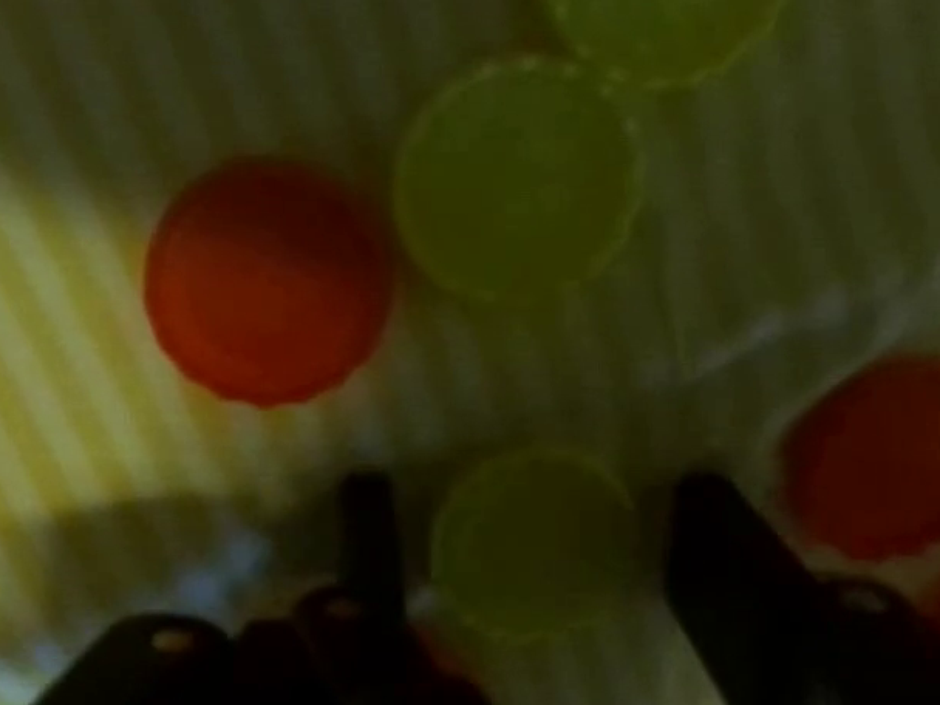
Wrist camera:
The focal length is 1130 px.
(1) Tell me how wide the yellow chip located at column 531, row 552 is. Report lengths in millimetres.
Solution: 31 mm
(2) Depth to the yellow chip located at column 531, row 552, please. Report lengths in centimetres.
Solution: 16.2 cm
